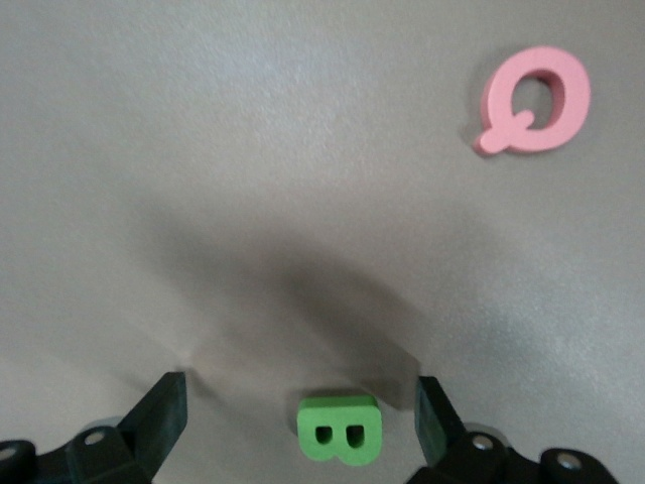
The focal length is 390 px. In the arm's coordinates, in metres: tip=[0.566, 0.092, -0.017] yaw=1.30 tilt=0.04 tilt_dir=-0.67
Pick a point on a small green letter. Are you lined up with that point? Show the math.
Small green letter: at (337, 426)
Spot straight below the gripper: (301, 394)
Error right in the picture ≈ 0.015 m
Error up in the picture ≈ -0.002 m
Picture right, in the arm's axes = (cos(yaw), sin(yaw)) = (cos(1.30), sin(1.30)) = (0.267, 0.964)
Picture up, in the arm's axes = (-sin(yaw), cos(yaw)) = (-0.964, 0.267)
Move = error right · picture right + error up · picture up = 0.015 · (0.267, 0.964) + (-0.002) · (-0.964, 0.267) = (0.006, 0.014) m
New position = tip + move = (0.566, 0.092) + (0.006, 0.014) = (0.572, 0.106) m
Length of the move = √(0.006² + 0.014²) = 0.015 m
Lined up (within 0.02 m)? 0.015 < 0.02, so yes
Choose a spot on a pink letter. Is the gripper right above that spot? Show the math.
Pink letter: at (507, 130)
Spot straight below the gripper: (301, 394)
Error right in the picture ≈ 0.072 m
Error up in the picture ≈ 0.103 m
Picture right, in the arm's axes = (cos(yaw), sin(yaw)) = (cos(1.30), sin(1.30)) = (0.267, 0.964)
Picture up, in the arm's axes = (-sin(yaw), cos(yaw)) = (-0.964, 0.267)
Move = error right · picture right + error up · picture up = 0.072 · (0.267, 0.964) + 0.103 · (-0.964, 0.267) = (-0.080, 0.097) m
New position = tip + move = (0.566, 0.092) + (-0.080, 0.097) = (0.486, 0.189) m
Length of the move = √((-0.080)² + 0.097²) = 0.126 m
Lined up (within 0.02 m)? 0.126 ≥ 0.02, so no
